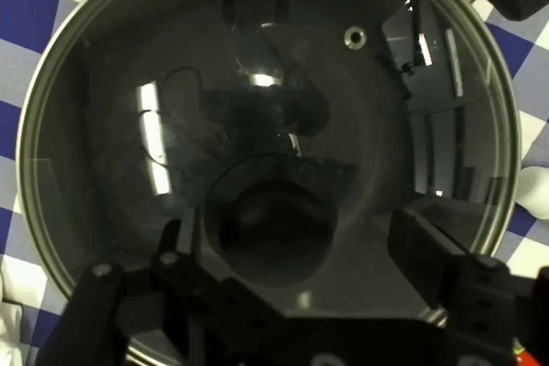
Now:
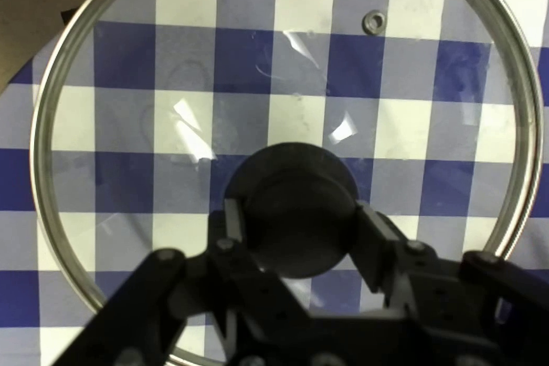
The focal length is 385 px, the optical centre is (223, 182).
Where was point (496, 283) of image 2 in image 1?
on the gripper
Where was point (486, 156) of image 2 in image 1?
out of view
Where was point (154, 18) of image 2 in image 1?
out of view
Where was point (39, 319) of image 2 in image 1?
out of view
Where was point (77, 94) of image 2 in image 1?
out of view
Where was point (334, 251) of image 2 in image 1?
moved
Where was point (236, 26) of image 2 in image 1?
out of view
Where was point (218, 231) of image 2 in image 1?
on the gripper
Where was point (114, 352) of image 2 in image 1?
on the gripper
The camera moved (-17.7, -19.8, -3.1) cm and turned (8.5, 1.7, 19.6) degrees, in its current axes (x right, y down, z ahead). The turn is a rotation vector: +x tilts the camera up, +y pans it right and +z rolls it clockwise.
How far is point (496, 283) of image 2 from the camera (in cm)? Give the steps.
In image 1: it moves with the camera, so can't triangulate
Depth ~ 10.9 cm
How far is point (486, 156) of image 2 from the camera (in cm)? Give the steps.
In image 1: out of view, so can't triangulate
Depth ~ 29.5 cm
